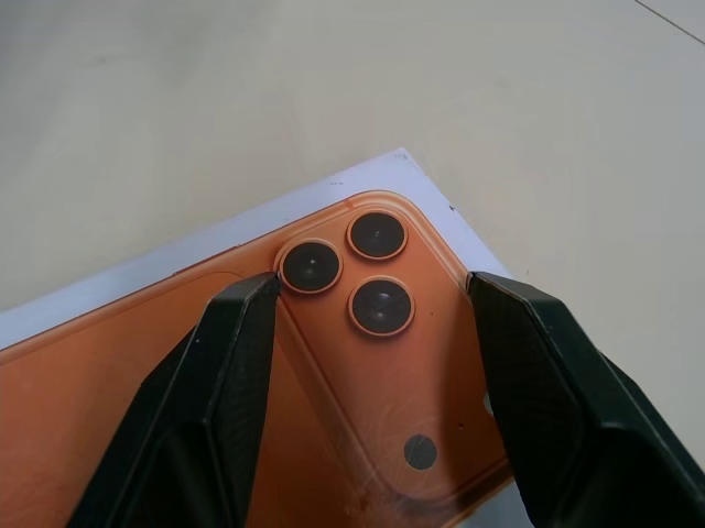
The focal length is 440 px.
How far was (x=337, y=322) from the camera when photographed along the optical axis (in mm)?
101

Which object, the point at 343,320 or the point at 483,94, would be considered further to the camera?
the point at 483,94

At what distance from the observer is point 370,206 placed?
0.120 metres

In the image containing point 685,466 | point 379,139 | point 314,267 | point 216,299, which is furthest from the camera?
point 379,139

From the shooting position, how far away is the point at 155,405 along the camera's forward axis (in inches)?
2.38

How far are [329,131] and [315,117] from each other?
1.0cm

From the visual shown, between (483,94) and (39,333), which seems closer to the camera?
(39,333)

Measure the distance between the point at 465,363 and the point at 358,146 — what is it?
0.084 m

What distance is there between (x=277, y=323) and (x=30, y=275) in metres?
0.078

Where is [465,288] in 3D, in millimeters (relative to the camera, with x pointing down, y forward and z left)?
(6, 108, -29)

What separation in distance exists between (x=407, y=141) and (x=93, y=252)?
105mm

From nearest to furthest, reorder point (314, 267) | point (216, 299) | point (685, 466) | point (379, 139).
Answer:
point (685, 466)
point (216, 299)
point (314, 267)
point (379, 139)

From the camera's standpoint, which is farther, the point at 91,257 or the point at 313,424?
the point at 91,257

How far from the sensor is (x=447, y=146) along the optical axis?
0.145 metres

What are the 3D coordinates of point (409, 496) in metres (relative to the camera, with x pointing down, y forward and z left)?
(0.045, 0.083, -0.012)

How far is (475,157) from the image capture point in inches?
5.56

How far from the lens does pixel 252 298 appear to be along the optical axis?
0.079 m

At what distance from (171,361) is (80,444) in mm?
41

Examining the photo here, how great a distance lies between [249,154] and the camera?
0.495 ft

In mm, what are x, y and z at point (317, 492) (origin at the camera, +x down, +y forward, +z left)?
(44, 82, 6)

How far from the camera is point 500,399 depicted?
3.11 inches

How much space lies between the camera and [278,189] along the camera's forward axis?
139 mm

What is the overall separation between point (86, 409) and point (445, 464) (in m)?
0.076
